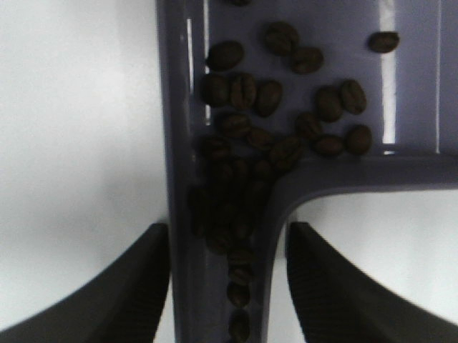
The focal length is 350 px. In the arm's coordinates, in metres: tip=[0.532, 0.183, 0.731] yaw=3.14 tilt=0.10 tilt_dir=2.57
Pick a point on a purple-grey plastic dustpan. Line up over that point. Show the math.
Purple-grey plastic dustpan: at (429, 86)
Going straight down, the gripper lands at: (227, 248)
Gap right in the image ~ 0.063 m
Gap up in the image ~ 0.054 m
Image right, in the arm's axes = (cos(yaw), sin(yaw)) = (cos(3.14), sin(3.14)) = (-1.000, 0.002)
Image up, in the arm's axes = (-sin(yaw), cos(yaw)) = (-0.002, -1.000)
Move = gap right * image right + gap up * image up = 0.063 * (-1.000, 0.002) + 0.054 * (-0.002, -1.000) = (-0.063, -0.054) m
Goal = tip + move = (0.532, 0.183) + (-0.063, -0.054) = (0.469, 0.129) m
Distance to move = sqrt((-0.063)**2 + (-0.054)**2) = 0.083 m
Already lined up (within 0.02 m)? 0.083 >= 0.02, so no
